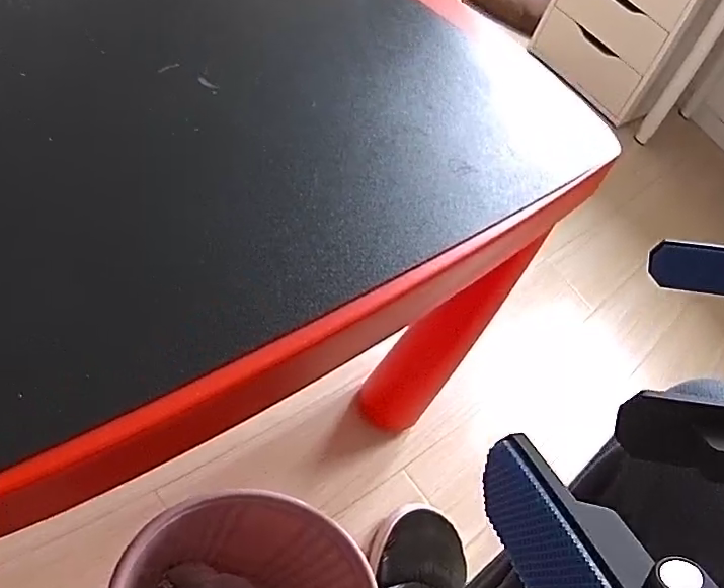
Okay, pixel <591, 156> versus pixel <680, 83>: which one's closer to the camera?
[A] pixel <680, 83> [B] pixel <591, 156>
[B] pixel <591, 156>
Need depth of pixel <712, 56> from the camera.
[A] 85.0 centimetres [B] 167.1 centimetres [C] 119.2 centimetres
[B] 167.1 centimetres
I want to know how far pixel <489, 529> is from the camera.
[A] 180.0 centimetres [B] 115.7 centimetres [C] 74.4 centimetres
[C] 74.4 centimetres
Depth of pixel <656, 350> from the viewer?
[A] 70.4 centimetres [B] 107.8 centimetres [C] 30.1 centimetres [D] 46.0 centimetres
[B] 107.8 centimetres
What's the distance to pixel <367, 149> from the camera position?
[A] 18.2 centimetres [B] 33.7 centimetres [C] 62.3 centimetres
[B] 33.7 centimetres
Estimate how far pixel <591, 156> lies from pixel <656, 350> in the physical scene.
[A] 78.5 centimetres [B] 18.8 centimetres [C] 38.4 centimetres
[A] 78.5 centimetres
